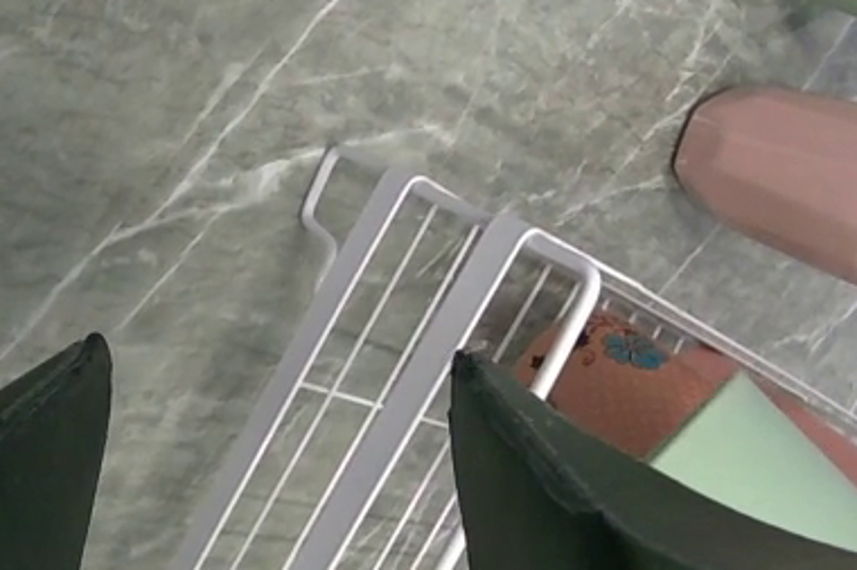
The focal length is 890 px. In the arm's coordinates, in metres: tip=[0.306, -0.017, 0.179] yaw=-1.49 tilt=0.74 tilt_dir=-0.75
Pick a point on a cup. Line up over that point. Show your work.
Cup: pixel (846, 185)
Going straight down, the gripper lands at: (2, 134)
Error right in the picture ≈ 0.335 m
Error up in the picture ≈ -0.048 m
Picture right, in the arm's axes = (cos(yaw), sin(yaw)) = (cos(-1.49), sin(-1.49)) = (0.081, -0.997)
Picture up, in the arm's axes = (-sin(yaw), cos(yaw)) = (0.997, 0.081)
Move = error right * picture right + error up * picture up = 0.335 * (0.081, -0.997) + (-0.048) * (0.997, 0.081) = (-0.021, -0.338) m
Goal = tip + move = (0.306, -0.017) + (-0.021, -0.338) = (0.285, -0.355) m
Distance to move = sqrt((-0.021)^2 + (-0.338)^2) = 0.339 m
Already lined up (within 0.02 m)? 0.339 >= 0.02, so no
